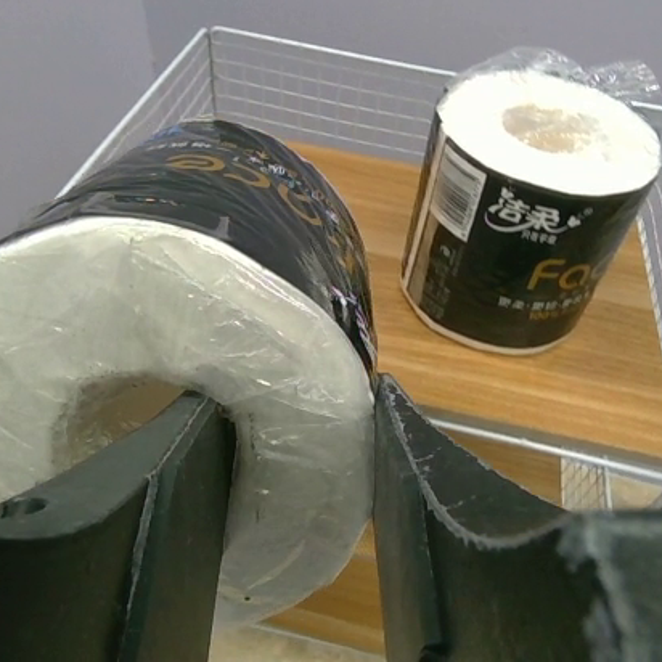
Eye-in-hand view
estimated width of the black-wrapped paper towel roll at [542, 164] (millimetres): 90
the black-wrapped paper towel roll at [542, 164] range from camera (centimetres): 25
